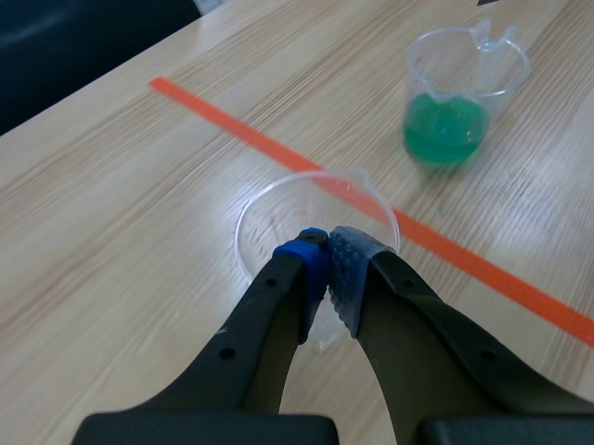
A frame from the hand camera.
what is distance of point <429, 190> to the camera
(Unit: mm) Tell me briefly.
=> Roughly 325 mm.
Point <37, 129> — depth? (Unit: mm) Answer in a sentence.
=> I'd estimate 405 mm.
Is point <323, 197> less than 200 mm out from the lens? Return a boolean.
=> False
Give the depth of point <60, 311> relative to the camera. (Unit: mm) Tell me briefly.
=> Estimated at 285 mm.
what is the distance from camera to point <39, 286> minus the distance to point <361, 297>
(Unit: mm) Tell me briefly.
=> By about 199 mm.
